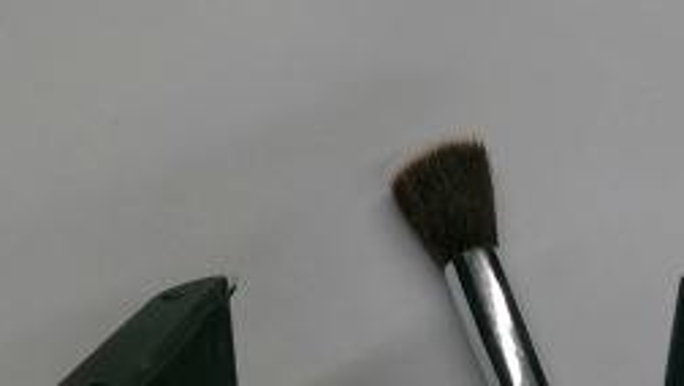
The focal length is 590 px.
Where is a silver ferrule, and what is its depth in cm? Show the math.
Position in the image: (476, 281)
Opposite edges: (479, 361), (531, 340)
Apparent size = √((531 − 479)² + (361 − 340)²) = 56 px
Physical size ≈ 1.3 cm
Distance = focal length × physical size ÷ apparent size = 590 × 1.3 ÷ 56 = 13.7 cm
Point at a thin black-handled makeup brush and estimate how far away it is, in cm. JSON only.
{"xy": [443, 191], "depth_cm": 14.5}
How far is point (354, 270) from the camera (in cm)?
14.6
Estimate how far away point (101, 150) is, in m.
0.16
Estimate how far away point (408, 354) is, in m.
0.14
